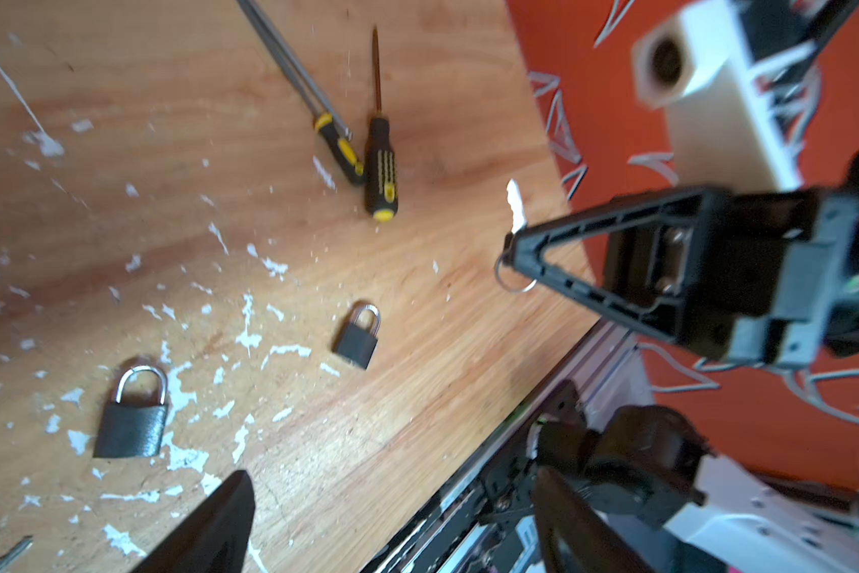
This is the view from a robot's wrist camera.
In the camera image, the dark padlock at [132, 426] is absent from which side of the thin screwdriver at [324, 117]: left or right? Answer: right
From this camera angle, which side of the black-and-yellow screwdriver at [381, 161] should you avoid searching to find the dark padlock: left or right? Answer: right
If the camera's near clipping plane were pushed steadily outward, which of the black-and-yellow screwdriver at [381, 161] or the dark padlock would get clipped first? Answer: the dark padlock
